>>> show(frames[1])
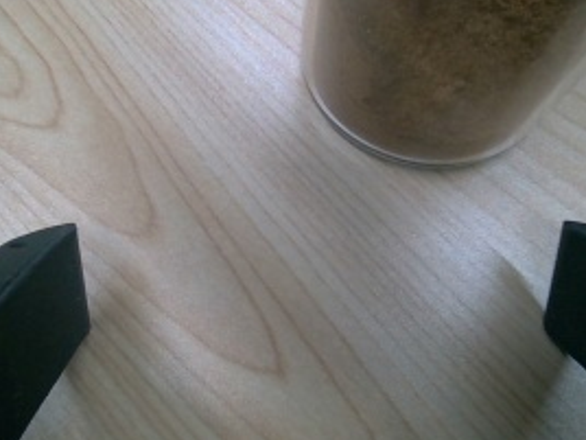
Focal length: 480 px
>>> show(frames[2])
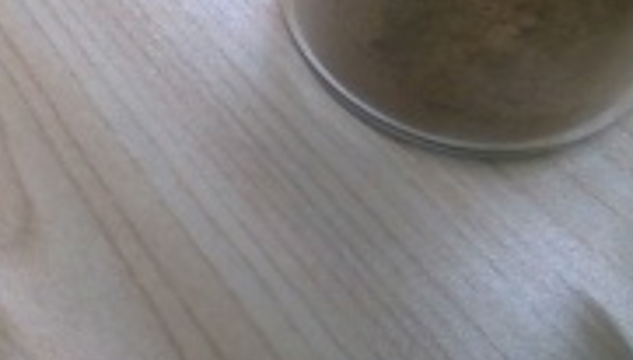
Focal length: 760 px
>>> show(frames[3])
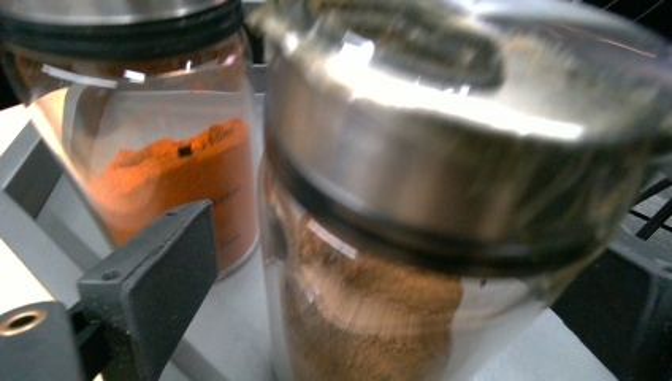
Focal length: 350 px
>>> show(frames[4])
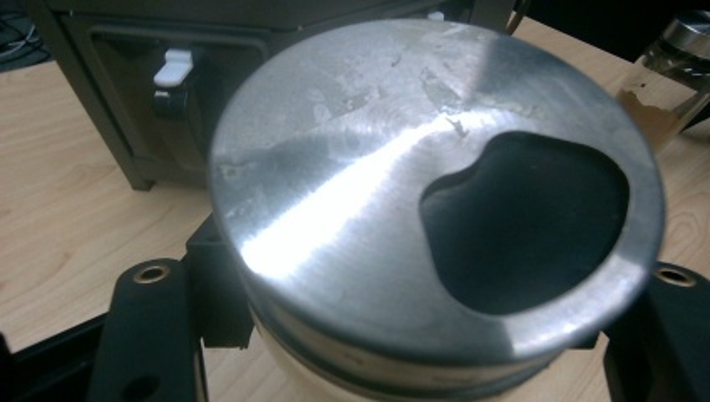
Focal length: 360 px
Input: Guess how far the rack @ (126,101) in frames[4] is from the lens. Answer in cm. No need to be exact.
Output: Depth: 19 centimetres.
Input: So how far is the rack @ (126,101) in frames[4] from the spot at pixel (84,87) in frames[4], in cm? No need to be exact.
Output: Best guess: 2 centimetres.
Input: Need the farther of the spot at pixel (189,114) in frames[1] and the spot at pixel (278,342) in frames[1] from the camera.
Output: The spot at pixel (189,114) in frames[1].
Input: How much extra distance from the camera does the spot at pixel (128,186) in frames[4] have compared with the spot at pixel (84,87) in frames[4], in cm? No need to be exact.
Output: By about 5 centimetres.
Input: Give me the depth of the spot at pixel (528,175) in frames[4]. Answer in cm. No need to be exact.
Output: 7 centimetres.
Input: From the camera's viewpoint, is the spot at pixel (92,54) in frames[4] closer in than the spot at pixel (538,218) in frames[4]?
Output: No.
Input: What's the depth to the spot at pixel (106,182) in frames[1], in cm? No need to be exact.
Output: Roughly 14 centimetres from the viewpoint.
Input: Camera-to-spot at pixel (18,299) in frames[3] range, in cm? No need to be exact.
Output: The spot at pixel (18,299) in frames[3] sits about 22 centimetres away.
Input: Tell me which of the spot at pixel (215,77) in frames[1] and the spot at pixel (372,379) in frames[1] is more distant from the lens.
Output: the spot at pixel (215,77) in frames[1]
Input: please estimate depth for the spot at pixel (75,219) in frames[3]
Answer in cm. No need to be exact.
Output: I'd say 26 centimetres.
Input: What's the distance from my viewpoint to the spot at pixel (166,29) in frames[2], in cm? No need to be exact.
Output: Around 15 centimetres.
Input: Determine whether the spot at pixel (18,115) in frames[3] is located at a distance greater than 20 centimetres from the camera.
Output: Yes.
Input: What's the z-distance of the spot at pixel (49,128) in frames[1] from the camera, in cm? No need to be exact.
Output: Around 14 centimetres.
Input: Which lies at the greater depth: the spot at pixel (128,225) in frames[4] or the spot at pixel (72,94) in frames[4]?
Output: Looks like the spot at pixel (72,94) in frames[4].
